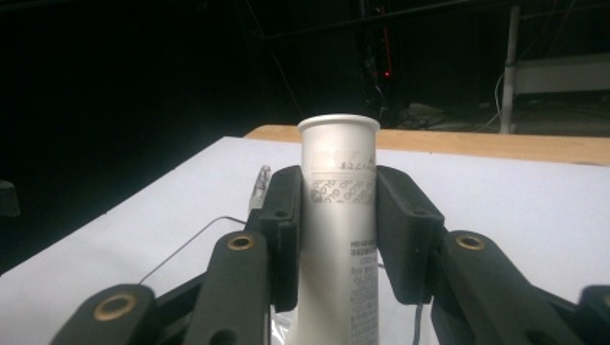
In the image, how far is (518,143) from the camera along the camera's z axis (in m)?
0.393

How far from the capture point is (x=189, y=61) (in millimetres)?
1079

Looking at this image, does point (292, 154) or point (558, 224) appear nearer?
point (558, 224)

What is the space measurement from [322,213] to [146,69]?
3.387 ft

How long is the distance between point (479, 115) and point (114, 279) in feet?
6.002

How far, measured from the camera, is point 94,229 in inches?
16.80

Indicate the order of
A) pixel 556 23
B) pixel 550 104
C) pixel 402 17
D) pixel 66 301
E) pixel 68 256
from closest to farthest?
pixel 66 301 < pixel 68 256 < pixel 402 17 < pixel 556 23 < pixel 550 104

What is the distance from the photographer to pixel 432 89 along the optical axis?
6.038ft

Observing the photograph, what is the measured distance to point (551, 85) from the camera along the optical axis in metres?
1.400

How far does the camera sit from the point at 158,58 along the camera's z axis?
979mm

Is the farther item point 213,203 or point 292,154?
point 292,154

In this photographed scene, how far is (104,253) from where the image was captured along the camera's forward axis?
14.52 inches

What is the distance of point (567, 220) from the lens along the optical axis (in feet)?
0.826

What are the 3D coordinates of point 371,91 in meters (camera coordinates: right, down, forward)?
(0.416, -0.506, 1.949)

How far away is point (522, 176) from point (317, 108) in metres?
1.312

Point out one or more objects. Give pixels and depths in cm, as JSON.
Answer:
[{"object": "white cylindrical tube", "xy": [338, 216], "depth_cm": 8.9}]

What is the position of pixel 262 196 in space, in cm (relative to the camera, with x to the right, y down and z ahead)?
(-2.1, 1.2, 15.8)

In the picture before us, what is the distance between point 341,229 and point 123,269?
0.335 metres
